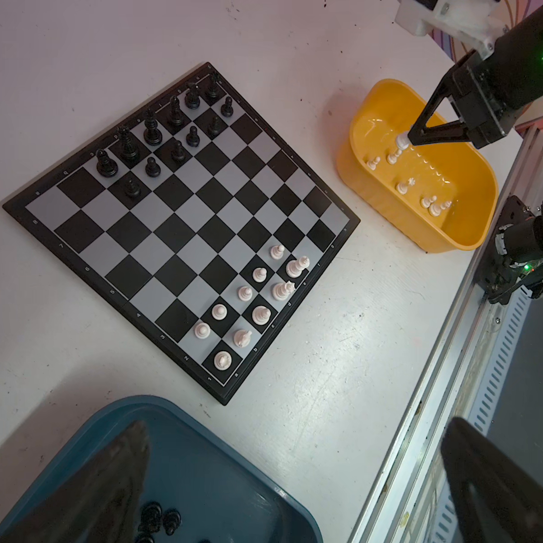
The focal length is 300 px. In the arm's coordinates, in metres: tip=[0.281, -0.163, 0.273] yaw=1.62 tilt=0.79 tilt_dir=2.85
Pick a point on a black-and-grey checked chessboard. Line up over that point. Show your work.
Black-and-grey checked chessboard: at (166, 250)
Going straight down, the gripper lands at: (215, 382)
Gap right in the picture ≈ -0.060 m
Gap up in the picture ≈ 0.129 m
Picture right, in the arm's axes = (cos(yaw), sin(yaw)) = (cos(1.62), sin(1.62)) = (-0.049, 0.999)
Picture up, in the arm's axes = (-sin(yaw), cos(yaw)) = (-0.999, -0.049)
Move = gap right × picture right + gap up × picture up = -0.060 × (-0.049, 0.999) + 0.129 × (-0.999, -0.049) = (-0.126, -0.066) m
Target = tip + move = (0.281, -0.163) + (-0.126, -0.066) = (0.155, -0.229) m
Length of the move = √((-0.126)² + (-0.066)²) = 0.142 m
Lined up before moving (within 0.02 m)? 0.142 ≥ 0.02, so no
